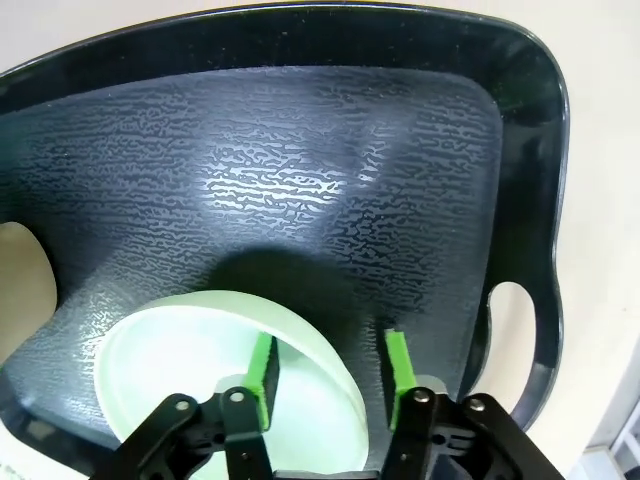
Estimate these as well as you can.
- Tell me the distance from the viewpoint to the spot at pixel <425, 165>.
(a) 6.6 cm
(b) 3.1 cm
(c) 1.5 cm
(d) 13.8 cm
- (d) 13.8 cm
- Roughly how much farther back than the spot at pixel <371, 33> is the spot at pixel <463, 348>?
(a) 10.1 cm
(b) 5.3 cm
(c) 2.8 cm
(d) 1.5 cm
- (b) 5.3 cm
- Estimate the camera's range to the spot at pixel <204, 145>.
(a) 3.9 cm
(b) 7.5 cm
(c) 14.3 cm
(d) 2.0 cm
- (c) 14.3 cm
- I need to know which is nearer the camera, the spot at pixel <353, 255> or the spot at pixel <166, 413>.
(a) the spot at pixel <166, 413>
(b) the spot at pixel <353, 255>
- (a) the spot at pixel <166, 413>
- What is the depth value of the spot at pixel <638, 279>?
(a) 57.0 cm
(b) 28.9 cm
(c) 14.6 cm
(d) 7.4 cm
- (c) 14.6 cm
